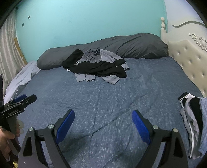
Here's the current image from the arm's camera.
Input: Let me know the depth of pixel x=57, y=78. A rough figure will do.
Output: 71 centimetres
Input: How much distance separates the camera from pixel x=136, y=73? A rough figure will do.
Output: 58 centimetres
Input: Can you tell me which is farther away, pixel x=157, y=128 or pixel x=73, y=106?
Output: Pixel x=73, y=106
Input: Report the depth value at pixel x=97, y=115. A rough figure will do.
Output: 38 centimetres
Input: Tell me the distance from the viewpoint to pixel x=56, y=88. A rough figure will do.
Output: 59 centimetres
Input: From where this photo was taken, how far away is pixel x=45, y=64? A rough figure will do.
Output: 86 centimetres
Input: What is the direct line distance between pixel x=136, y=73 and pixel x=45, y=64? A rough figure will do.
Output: 112 centimetres
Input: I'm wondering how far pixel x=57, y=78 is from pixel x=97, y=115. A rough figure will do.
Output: 59 centimetres
